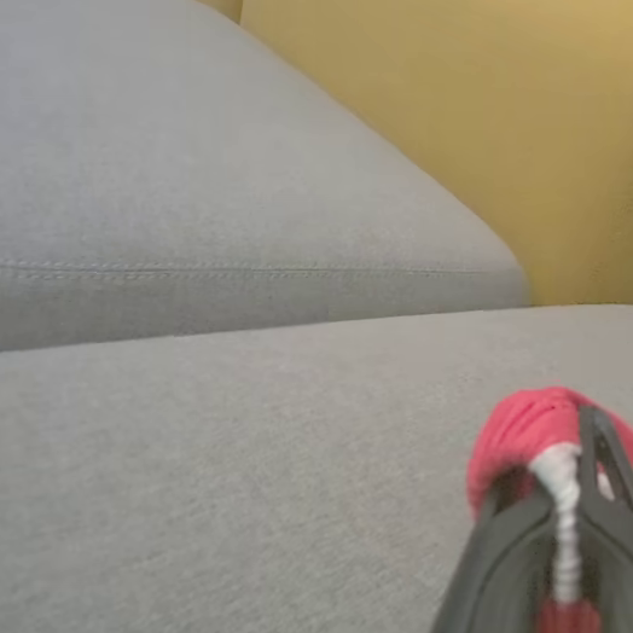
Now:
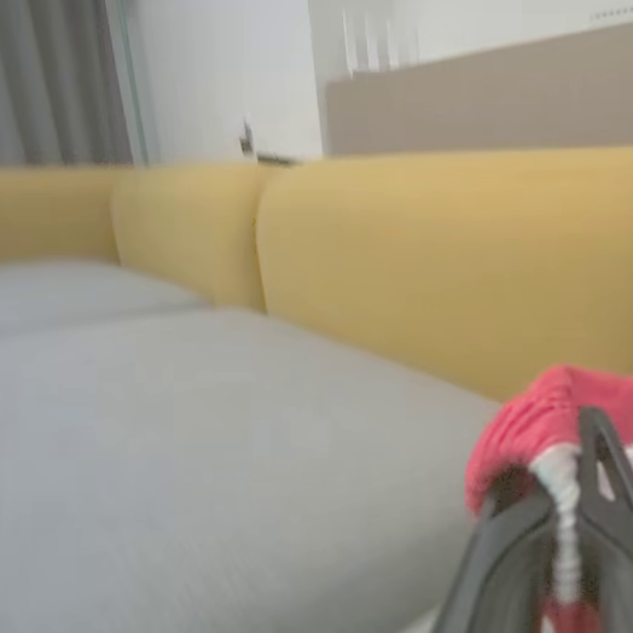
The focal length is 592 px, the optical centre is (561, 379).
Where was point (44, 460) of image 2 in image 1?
out of view
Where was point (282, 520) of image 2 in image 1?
[195, 189]
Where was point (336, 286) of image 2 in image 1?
[324, 20]
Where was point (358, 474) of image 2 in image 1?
[288, 185]
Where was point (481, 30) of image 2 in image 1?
out of view
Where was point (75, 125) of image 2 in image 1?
out of view
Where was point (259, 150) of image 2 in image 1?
out of view
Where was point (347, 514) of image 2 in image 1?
[264, 212]
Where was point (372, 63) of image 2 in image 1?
out of view
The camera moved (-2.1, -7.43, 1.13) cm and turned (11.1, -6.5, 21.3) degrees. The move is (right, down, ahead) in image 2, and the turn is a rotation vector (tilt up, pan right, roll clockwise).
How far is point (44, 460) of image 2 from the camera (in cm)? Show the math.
Same point in image 1: out of view, so can't triangulate
Estimated depth ≈ 60.9 cm
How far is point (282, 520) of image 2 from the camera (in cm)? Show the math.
Same point in image 1: (195, 189)
Lens distortion: too large to triangulate
Estimated depth ≈ 51.1 cm
